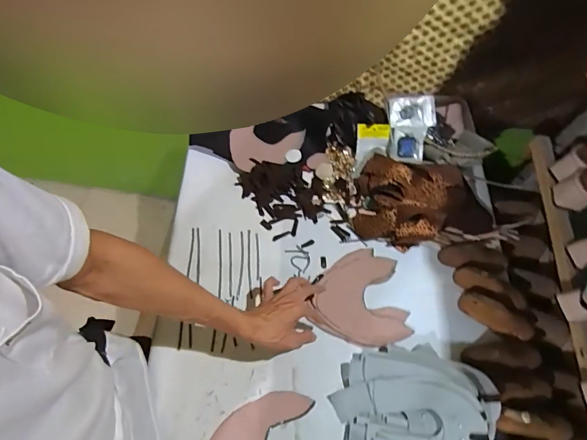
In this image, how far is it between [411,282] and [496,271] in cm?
18.1

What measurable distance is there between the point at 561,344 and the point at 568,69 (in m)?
0.61

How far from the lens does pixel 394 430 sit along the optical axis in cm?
59.9

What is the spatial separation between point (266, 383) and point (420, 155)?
586 millimetres

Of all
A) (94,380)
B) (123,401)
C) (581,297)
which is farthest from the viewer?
(581,297)

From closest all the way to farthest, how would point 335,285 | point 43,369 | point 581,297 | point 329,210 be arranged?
point 43,369
point 581,297
point 335,285
point 329,210

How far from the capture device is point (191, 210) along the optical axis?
2.554 feet

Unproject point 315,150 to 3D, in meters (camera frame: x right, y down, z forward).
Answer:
(0.049, -0.161, 0.867)

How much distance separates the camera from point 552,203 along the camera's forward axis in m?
0.73

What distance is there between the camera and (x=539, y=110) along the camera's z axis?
3.249 ft

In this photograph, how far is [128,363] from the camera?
54.2 cm

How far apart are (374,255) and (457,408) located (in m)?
0.30

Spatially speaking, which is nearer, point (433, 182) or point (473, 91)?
point (433, 182)

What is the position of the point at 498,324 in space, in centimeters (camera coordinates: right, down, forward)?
(37.8, 19.4, 71.1)

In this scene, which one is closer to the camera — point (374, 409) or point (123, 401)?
point (123, 401)

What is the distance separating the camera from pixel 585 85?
35.76 inches

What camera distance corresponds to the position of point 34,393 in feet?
0.89

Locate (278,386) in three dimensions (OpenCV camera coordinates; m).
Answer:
(-0.028, 0.290, 0.653)

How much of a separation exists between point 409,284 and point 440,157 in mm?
280

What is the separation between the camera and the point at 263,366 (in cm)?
66.7

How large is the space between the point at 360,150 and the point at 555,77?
0.50 metres

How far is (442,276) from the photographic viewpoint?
0.78 metres
